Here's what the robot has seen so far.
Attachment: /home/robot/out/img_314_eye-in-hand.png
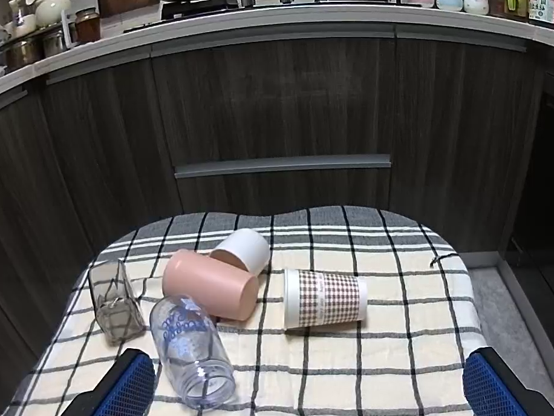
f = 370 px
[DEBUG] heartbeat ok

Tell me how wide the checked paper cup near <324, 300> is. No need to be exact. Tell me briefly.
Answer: Best guess: 62 mm.
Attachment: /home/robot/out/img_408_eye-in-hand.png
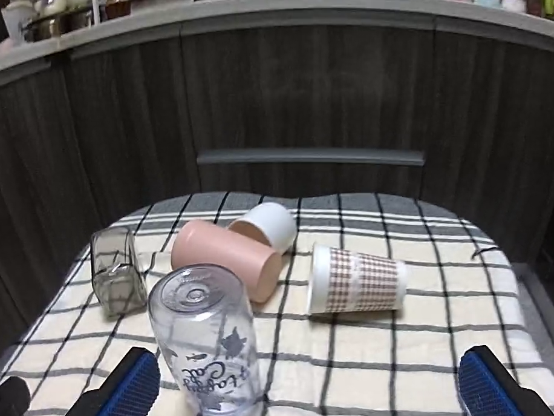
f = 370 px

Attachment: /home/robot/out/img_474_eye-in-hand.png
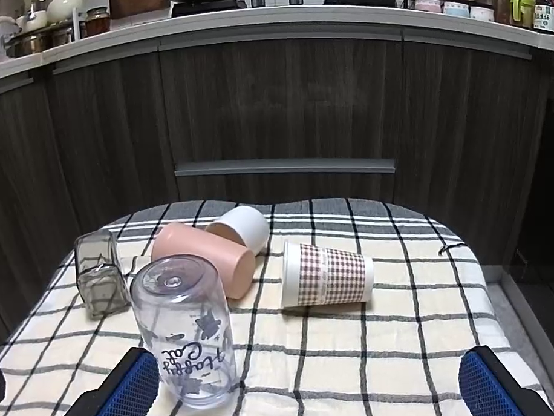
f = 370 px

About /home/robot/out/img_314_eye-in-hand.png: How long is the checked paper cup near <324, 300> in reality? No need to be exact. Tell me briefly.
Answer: Estimated 94 mm.
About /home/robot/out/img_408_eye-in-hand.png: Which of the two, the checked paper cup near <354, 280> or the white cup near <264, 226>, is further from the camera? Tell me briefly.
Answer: Looks like the white cup.
